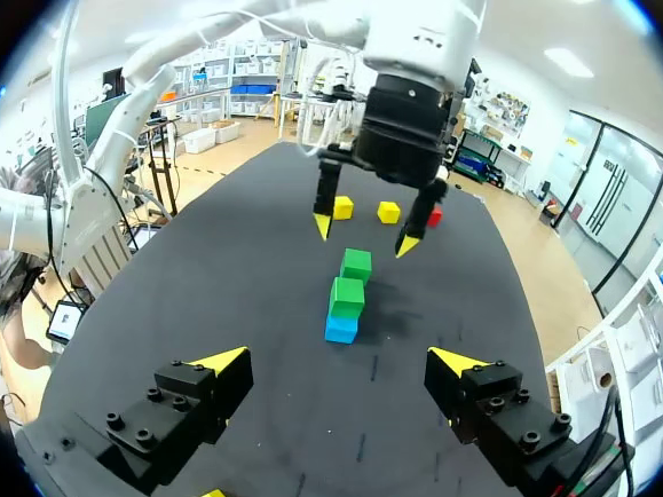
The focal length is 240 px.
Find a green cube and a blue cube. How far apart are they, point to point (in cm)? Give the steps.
Green cube: at (346, 294), depth: about 23.5 cm
Blue cube: at (341, 331), depth: about 24.4 cm
Gap across the image: about 4.0 cm
Depth gap = 24.4 - 23.5 = 0.9 cm
Straight-line distance = sqrt(gap across the image^2 + depth gap^2) = sqrt(4.0^2 + 0.9^2) = 4.1 cm
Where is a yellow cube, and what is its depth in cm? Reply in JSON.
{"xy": [389, 212], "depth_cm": 43.3}
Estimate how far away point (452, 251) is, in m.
0.43
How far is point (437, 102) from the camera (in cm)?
16.2
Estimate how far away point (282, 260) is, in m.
0.33
